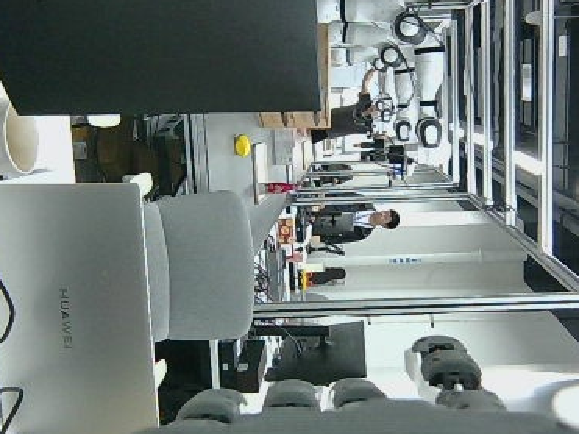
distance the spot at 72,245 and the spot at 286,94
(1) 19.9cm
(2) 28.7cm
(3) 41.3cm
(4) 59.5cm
2
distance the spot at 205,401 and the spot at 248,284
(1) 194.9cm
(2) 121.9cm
2
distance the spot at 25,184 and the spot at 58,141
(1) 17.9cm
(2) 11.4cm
1
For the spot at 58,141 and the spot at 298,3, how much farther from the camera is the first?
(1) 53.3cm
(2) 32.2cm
2
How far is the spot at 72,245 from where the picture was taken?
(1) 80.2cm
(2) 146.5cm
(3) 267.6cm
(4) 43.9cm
1
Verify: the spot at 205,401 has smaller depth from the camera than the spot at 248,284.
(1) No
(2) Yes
2
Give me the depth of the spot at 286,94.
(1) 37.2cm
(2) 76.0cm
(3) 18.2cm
2
